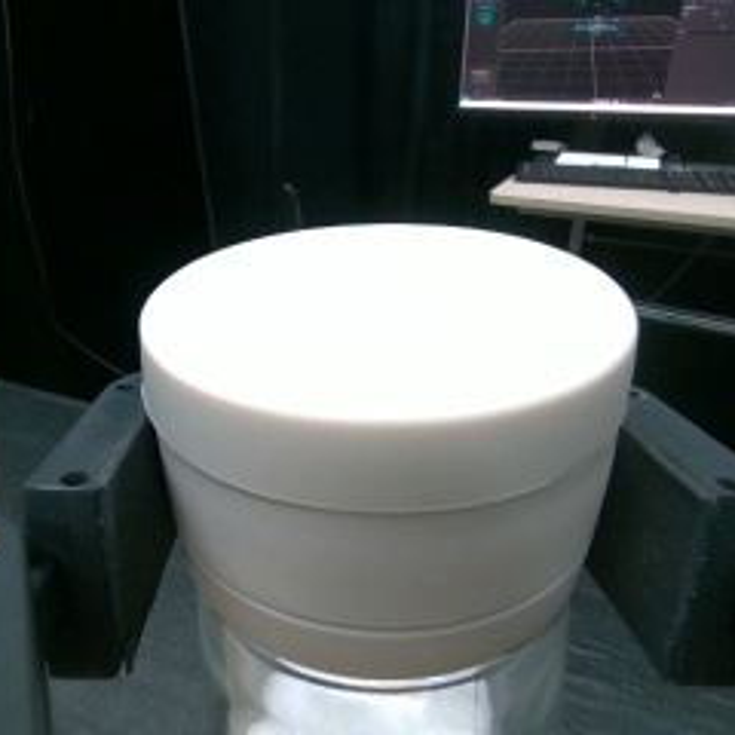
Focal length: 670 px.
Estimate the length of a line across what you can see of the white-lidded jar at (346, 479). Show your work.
True span ≈ 5.0 cm
Endpoints: (169, 479), (607, 479)
Span in the image = 607 - 169 = 438 px
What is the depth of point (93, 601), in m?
0.07
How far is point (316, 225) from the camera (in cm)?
209.0
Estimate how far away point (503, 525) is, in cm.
6.7
